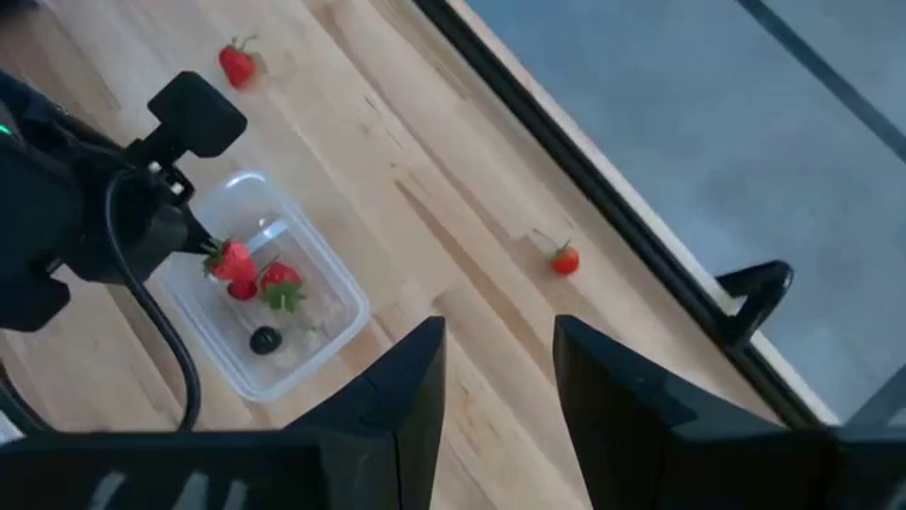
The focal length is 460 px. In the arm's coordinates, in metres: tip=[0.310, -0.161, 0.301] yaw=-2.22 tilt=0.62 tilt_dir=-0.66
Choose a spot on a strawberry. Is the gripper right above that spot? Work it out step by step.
Strawberry: at (281, 281)
Spot straight below the gripper: (470, 367)
Error right in the picture ≈ -0.165 m
Error up in the picture ≈ 0.070 m
Picture right, in the arm's axes = (cos(yaw), sin(yaw)) = (cos(-2.22), sin(-2.22)) = (-0.605, -0.797)
Picture up, in the arm's axes = (-sin(yaw), cos(yaw)) = (0.797, -0.605)
Move = error right × picture right + error up × picture up = -0.165 × (-0.605, -0.797) + 0.070 × (0.797, -0.605) = (0.156, 0.089) m
Goal = tip + move = (0.310, -0.161) + (0.156, 0.089) = (0.466, -0.072) m
Length of the move = √(0.156² + 0.089²) = 0.180 m
Lined up (within 0.02 m)? 0.180 ≥ 0.02, so no
